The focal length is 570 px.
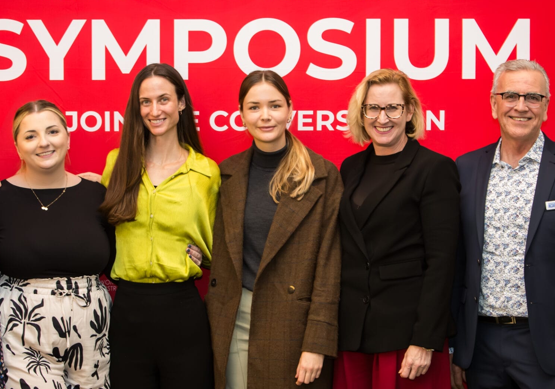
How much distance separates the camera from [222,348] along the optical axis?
267 centimetres

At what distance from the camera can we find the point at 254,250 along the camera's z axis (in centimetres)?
269

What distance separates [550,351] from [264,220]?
1.38 meters

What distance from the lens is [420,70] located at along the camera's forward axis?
356cm

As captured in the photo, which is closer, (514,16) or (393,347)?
(393,347)

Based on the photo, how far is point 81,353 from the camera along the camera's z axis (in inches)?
103

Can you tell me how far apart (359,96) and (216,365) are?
4.77 ft

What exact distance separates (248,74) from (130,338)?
177 centimetres

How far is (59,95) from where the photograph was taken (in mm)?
3565

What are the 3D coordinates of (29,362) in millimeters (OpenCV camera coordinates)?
(-1131, 766, 2537)

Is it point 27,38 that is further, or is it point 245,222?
point 27,38

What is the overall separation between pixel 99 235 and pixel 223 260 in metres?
0.62

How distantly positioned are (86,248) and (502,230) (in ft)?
6.37

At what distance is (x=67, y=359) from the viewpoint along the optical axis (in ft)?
8.53

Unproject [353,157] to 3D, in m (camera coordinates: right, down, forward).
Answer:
(0.38, -0.19, 2.90)

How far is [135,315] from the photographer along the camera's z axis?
2637 mm

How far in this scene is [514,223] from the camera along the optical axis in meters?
2.64

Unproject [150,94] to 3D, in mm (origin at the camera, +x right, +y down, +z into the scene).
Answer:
(-644, -507, 2873)

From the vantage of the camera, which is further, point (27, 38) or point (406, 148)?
point (27, 38)

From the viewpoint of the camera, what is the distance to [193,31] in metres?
3.56

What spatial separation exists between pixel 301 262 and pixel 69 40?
214 cm
